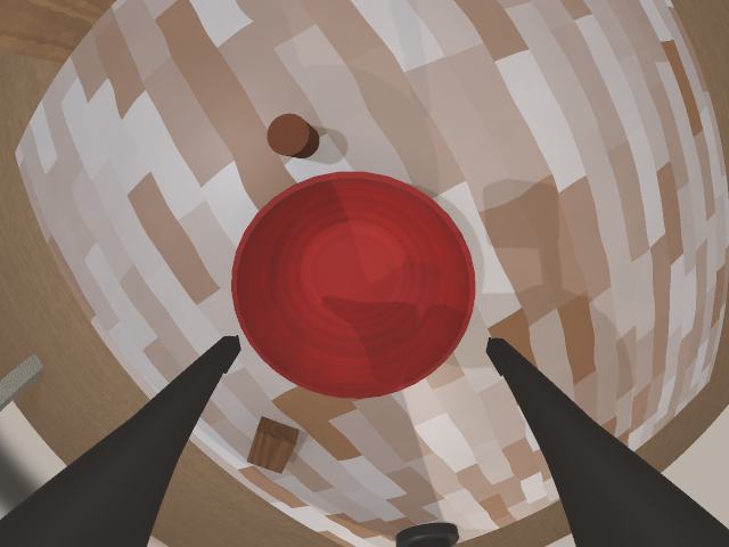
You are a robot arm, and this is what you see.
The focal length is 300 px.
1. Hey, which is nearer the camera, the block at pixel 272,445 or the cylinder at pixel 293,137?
The cylinder
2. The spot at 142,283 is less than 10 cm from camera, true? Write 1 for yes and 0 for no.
0
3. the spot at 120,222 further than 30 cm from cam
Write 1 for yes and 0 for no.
0
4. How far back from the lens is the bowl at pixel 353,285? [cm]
18.6 cm
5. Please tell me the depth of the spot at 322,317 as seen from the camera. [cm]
19.0 cm
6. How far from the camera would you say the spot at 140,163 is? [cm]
16.1 cm
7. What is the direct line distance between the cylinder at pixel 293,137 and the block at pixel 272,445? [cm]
22.8 cm
